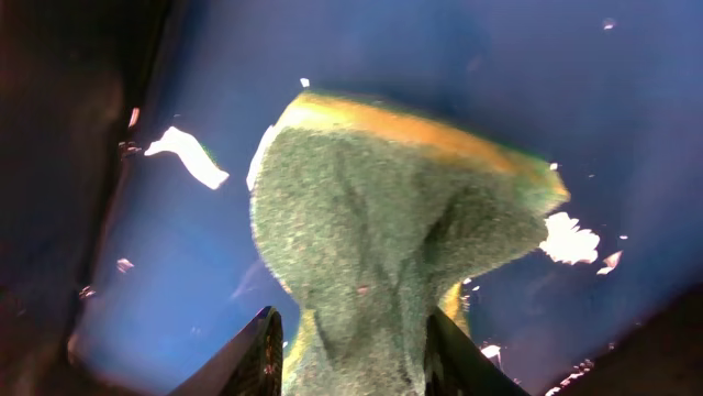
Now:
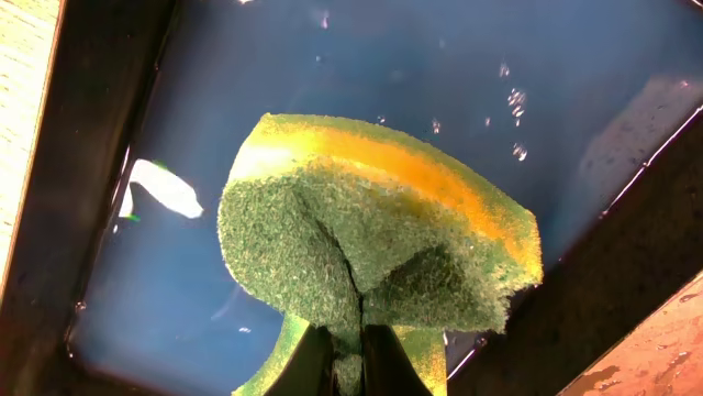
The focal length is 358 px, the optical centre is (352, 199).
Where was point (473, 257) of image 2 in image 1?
moved
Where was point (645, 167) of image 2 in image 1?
out of view
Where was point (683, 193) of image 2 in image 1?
out of view
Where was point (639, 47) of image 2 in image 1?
out of view
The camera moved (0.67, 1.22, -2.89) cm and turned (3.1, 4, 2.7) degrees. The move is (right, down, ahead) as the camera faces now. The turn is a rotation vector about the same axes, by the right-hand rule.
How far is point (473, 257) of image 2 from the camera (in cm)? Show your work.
Same point in image 1: it moved, so can't triangulate
Estimated depth: about 7.1 cm
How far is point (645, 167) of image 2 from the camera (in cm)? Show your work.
Same point in image 1: out of view, so can't triangulate
Estimated depth: about 13.4 cm
